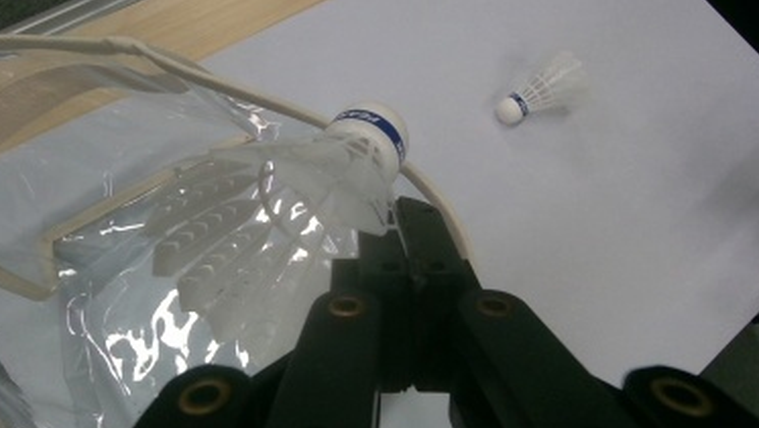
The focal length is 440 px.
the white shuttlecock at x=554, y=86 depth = 41.4 cm.
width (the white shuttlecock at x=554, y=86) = 3.8 cm.
